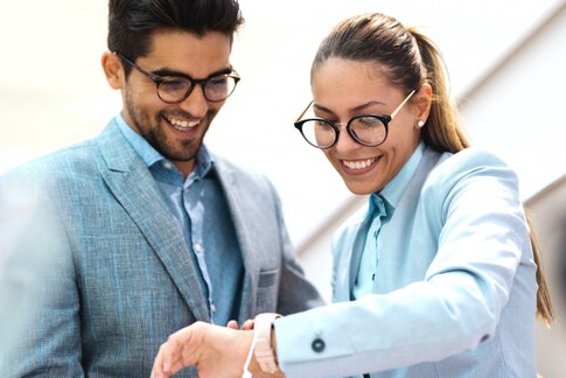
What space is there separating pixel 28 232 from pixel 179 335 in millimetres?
492

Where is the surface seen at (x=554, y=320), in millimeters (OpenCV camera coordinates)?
(488, 236, 1620)

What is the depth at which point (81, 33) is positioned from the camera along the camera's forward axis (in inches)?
119

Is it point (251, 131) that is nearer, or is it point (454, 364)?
point (454, 364)

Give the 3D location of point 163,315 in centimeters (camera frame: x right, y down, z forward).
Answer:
(-19, 20, 146)

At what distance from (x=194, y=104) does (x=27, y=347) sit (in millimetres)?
494

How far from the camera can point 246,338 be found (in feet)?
3.57

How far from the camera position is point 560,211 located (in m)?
1.80

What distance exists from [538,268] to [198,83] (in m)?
0.65

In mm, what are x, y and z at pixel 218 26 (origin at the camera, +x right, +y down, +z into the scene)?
(-115, -291, 1635)

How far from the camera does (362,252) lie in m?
1.42

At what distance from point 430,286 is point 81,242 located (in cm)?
66

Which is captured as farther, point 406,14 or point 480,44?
point 406,14

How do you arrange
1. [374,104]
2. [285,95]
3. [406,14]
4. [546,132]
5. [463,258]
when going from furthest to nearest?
1. [285,95]
2. [406,14]
3. [546,132]
4. [374,104]
5. [463,258]

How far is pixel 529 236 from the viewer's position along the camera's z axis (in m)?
1.22

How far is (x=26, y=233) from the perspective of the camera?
1.46 metres

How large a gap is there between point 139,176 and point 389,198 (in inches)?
17.8

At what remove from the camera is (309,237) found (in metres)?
3.13

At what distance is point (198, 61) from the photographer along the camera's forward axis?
160 centimetres

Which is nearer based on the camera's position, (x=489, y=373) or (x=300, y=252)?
(x=489, y=373)

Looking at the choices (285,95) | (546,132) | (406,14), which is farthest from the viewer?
(285,95)

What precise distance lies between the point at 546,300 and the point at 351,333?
54 centimetres

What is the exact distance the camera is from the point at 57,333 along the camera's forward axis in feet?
4.54
